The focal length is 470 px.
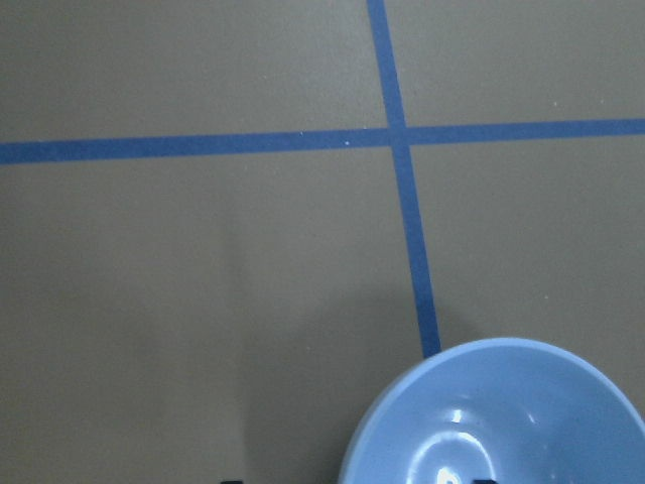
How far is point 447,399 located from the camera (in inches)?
8.20

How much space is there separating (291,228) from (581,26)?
22.0 centimetres

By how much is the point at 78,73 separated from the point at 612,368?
12.12 inches

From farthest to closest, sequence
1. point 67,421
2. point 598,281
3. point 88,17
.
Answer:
point 598,281 > point 88,17 > point 67,421

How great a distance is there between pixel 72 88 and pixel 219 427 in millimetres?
169

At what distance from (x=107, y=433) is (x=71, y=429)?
15 mm

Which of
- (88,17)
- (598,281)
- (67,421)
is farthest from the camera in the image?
(598,281)

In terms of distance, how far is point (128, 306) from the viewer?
0.206 m

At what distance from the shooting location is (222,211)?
221 mm

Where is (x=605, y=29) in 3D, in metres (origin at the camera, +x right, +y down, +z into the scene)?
(0.174, -0.132, 0.286)

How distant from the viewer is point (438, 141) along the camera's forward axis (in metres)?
0.251

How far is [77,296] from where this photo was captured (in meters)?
0.202

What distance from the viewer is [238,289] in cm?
21.7

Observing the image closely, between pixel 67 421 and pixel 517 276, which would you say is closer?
pixel 67 421

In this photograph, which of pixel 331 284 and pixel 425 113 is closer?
pixel 331 284

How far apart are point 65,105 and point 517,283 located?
239mm

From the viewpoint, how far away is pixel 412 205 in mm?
241

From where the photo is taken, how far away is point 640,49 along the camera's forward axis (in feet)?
0.951

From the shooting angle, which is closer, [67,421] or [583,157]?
[67,421]

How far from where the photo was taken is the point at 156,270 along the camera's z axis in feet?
0.692

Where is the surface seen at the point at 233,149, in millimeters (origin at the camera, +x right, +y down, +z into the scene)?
(-43, -46, 227)

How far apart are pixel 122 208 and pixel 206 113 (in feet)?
0.198

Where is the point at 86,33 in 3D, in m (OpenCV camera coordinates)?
(-0.113, -0.100, 0.222)
